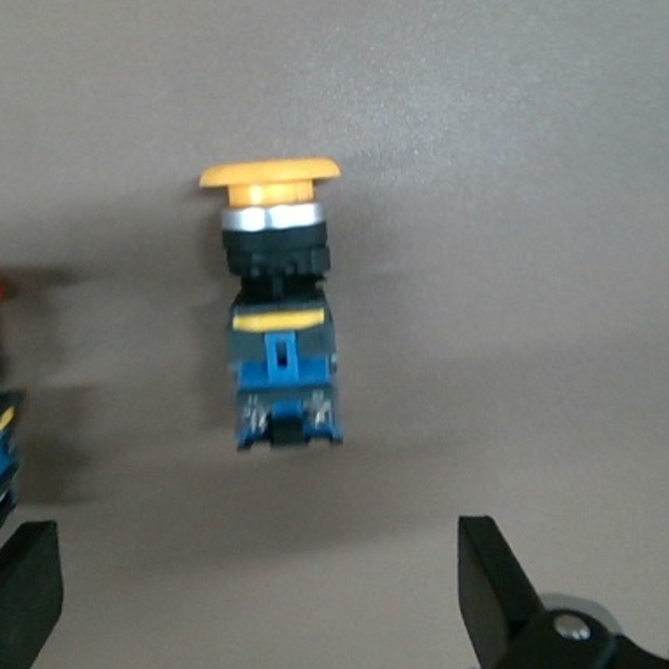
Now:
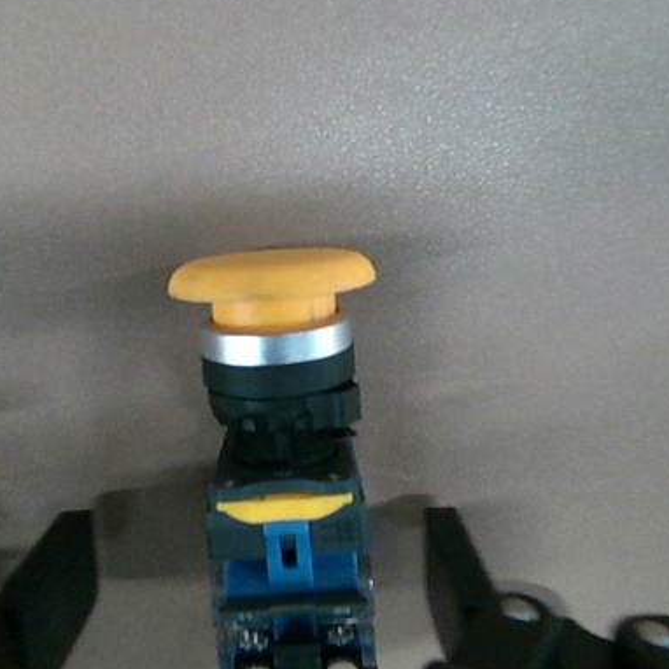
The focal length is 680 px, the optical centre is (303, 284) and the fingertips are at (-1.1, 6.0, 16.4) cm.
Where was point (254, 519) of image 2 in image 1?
[258, 328]
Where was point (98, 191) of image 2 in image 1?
[146, 122]
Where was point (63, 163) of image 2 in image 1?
[121, 103]
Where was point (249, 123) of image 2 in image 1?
[254, 74]
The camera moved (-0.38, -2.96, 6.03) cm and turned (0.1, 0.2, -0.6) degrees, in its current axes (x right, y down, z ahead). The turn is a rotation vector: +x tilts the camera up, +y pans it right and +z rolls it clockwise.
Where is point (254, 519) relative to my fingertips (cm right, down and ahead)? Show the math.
Match in image 1: (258, 328)
Lens distortion: small
Without the rotation = (258, 328) rotated by (-0.1, -0.2, 0.6) degrees = (255, 329)
Disparity in y = 329 - 519 = -190 px
Pixels from centre = 329 - 284 = 45 px
Depth = (focal length * move down - pixels from centre * move ahead) / disparity = (680 * (-2.96) - 45 * 6.03) / (-190) = (-2012.8 - 271.35) / (-190) = -2284.15 / (-190) = 12.0 cm
Right of the camera = (x - centre x) * depth / focal length = (254 - 303) * 12.0 / 680 = -0.9 cm
Down from the camera = (y - centre y) * depth / focal length = (519 - 284) * 12.0 / 680 = 4.1 cm
From the fingertips = (right, down, depth) - fingertips = (-0.9, 4.1, 12.0) - (-1.1, 6.0, 16.4) = (0.2, -1.9, -4.4) cm
Would the fingertips close on that exact spot? no
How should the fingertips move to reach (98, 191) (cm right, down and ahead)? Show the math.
Match in image 1: (146, 122)
Lens distortion: small
Without the rotation = (146, 122) rotated by (-0.1, -0.2, 0.6) degrees = (145, 121)
Disparity in y = 121 - 191 = -70 px
Pixels from centre = 121 - 284 = -163 px
Depth = (focal length * move down - pixels from centre * move ahead) / disparity = (680 * (-2.96) - (-163) * 6.03) / (-70) = (-2012.8 - (-982.89)) / (-70) = -1029.91 / (-70) = 14.7 cm
Right of the camera = (x - centre x) * depth / focal length = (98 - 303) * 14.7 / 680 = -4.4 cm
Down from the camera = (y - centre y) * depth / focal length = (191 - 284) * 14.7 / 680 = -2.0 cm
From the fingertips = (right, down, depth) - fingertips = (-4.4, -2.0, 14.7) - (-1.1, 6.0, 16.4) = (-3.3, -8.0, -1.7) cm
Would the fingertips close on that exact spot? no
